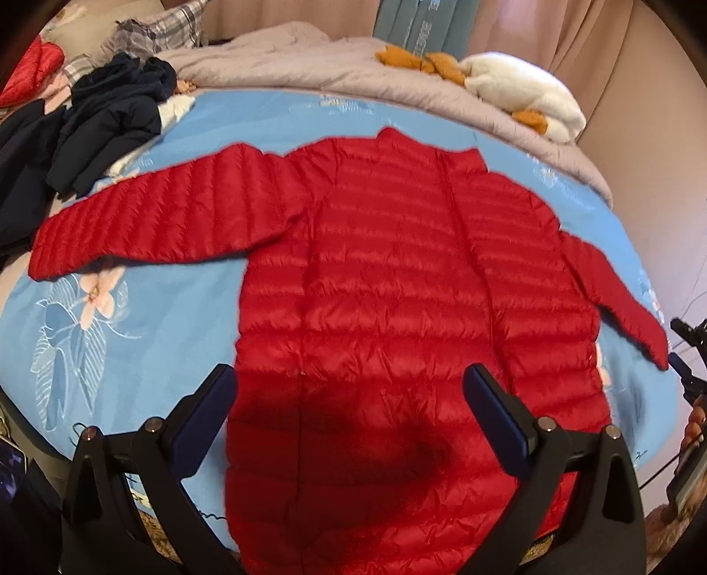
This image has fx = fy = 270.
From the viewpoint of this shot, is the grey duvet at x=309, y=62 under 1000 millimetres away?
Yes.

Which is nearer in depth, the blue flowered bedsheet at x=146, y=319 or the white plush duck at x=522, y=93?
The blue flowered bedsheet is closest.

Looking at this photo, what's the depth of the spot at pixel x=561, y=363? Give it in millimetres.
Maybe 206 millimetres.

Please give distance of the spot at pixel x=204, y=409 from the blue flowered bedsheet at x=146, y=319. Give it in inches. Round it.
Approximately 7 inches.

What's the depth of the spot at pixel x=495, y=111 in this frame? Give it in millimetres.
That's 579 millimetres.

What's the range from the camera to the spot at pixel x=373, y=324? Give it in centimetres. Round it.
20 centimetres from the camera.

